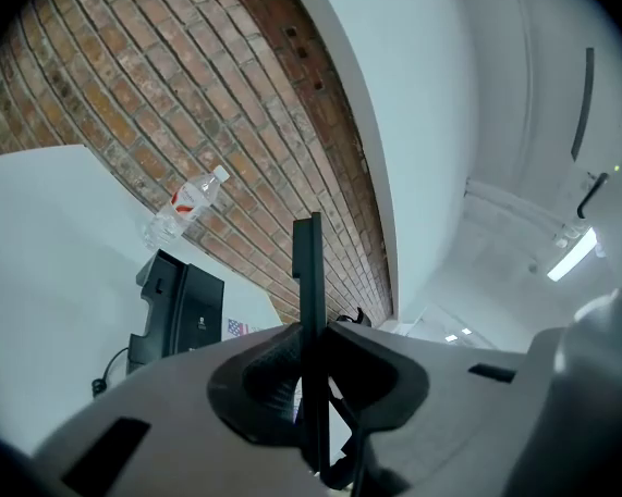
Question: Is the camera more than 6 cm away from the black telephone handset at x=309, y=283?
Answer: yes

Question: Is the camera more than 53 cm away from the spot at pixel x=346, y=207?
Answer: yes

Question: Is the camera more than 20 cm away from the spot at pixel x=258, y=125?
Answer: yes

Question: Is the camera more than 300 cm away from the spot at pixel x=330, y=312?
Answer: no

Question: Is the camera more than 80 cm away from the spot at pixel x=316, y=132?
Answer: no

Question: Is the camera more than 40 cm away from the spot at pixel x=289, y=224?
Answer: yes

